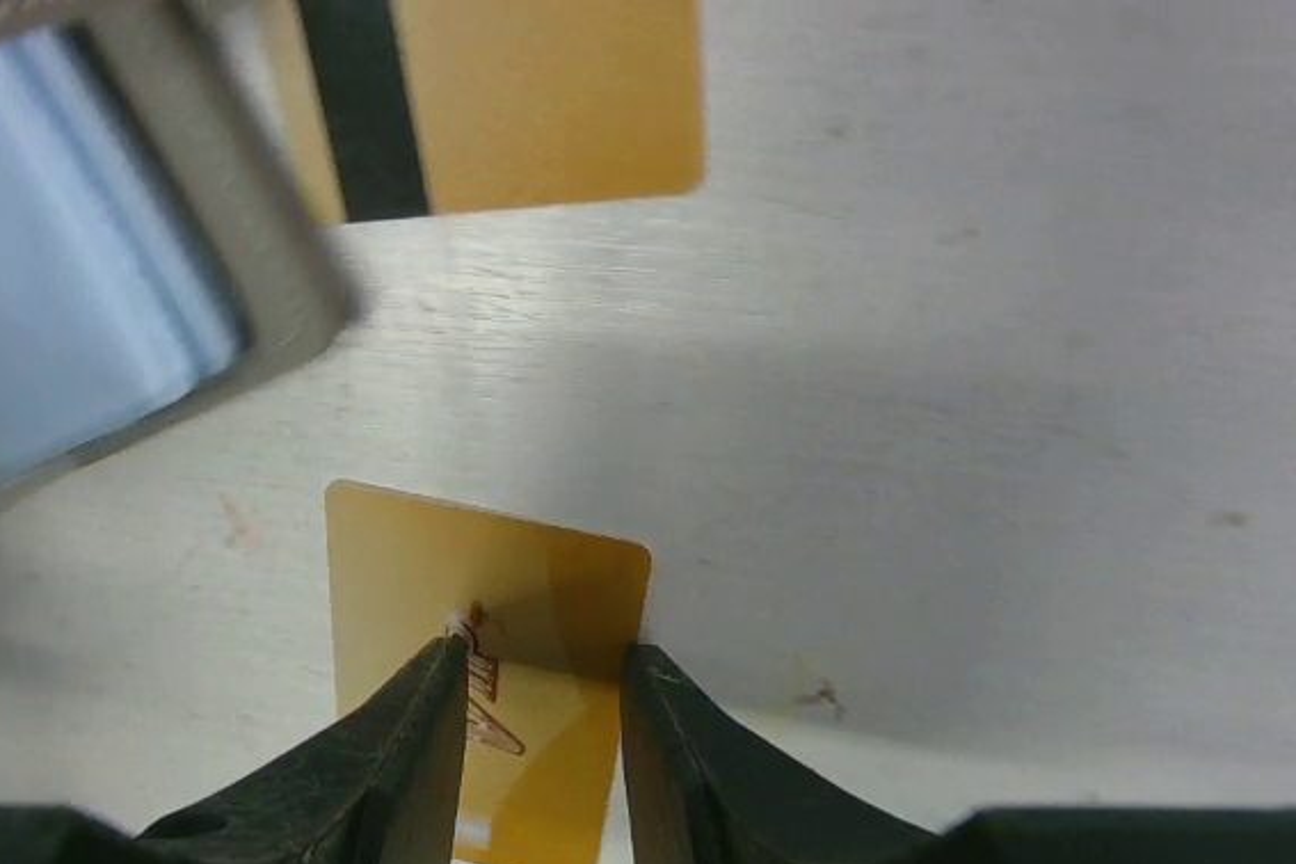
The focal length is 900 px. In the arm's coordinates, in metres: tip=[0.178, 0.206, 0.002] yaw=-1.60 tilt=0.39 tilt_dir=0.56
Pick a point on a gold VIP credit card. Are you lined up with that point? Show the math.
Gold VIP credit card: pixel (424, 104)
Where the gripper would land: (546, 646)
Gap right in the picture ~ -0.015 m
Gap up in the picture ~ 0.083 m
Picture right, in the arm's axes = (cos(yaw), sin(yaw)) = (cos(-1.60), sin(-1.60)) = (-0.029, -1.000)
Picture up, in the arm's axes = (-sin(yaw), cos(yaw)) = (1.000, -0.029)
Move = gap right * picture right + gap up * picture up = -0.015 * (-0.029, -1.000) + 0.083 * (1.000, -0.029) = (0.083, 0.013) m
Goal = tip + move = (0.178, 0.206) + (0.083, 0.013) = (0.261, 0.219) m
Length of the move = sqrt(0.083**2 + 0.013**2) = 0.084 m
Lined up (within 0.02 m)? 0.084 >= 0.02, so no
